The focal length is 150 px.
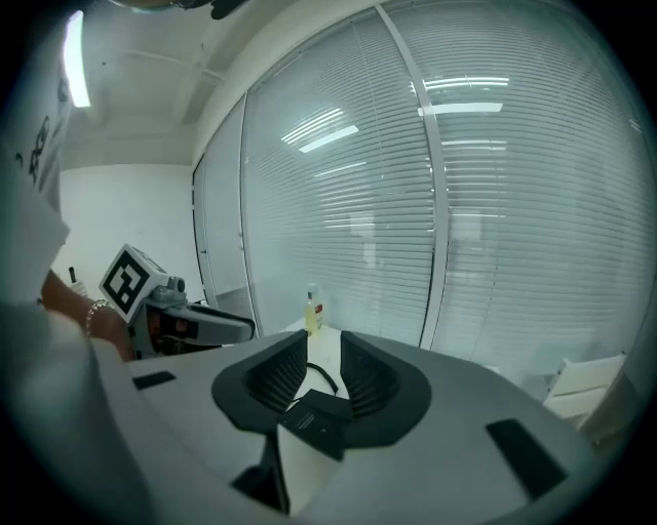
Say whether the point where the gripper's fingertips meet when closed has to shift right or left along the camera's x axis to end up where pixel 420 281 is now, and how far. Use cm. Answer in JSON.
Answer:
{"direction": "right", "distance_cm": 29.7}

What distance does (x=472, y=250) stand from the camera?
34.0 centimetres

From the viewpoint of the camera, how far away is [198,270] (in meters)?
2.233

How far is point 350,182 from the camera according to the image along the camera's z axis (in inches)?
20.49

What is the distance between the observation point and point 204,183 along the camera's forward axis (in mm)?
1521

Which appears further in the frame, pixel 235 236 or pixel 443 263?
pixel 235 236

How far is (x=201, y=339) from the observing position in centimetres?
12.0

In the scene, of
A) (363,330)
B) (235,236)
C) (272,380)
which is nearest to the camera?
(272,380)

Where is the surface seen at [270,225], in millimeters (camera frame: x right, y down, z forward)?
(-324, -191, 818)

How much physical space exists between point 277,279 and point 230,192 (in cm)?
83.8

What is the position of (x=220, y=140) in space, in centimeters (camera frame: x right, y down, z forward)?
(-111.3, -121.6, 116.0)

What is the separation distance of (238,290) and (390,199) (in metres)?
1.311

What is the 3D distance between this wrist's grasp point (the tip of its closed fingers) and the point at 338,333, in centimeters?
55.6

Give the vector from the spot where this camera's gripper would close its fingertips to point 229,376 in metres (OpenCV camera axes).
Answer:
(-0.035, -0.004, -0.058)

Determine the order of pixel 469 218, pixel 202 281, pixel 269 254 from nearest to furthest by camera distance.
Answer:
pixel 469 218 → pixel 269 254 → pixel 202 281

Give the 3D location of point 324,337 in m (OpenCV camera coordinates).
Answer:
(-0.016, 0.311, 0.575)

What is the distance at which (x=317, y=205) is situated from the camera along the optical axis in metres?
0.620

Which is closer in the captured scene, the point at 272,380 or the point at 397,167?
the point at 272,380

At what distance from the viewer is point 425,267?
433mm

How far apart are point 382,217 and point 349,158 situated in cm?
25.3

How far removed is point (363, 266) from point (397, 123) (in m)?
0.504

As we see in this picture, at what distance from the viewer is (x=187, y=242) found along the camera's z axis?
6.837 feet

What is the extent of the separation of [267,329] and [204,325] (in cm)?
109.7

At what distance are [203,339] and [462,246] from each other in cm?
56.5

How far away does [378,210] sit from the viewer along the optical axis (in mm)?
487

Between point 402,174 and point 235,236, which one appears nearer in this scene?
point 402,174

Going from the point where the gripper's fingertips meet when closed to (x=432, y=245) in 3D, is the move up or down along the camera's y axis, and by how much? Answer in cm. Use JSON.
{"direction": "up", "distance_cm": 9.4}
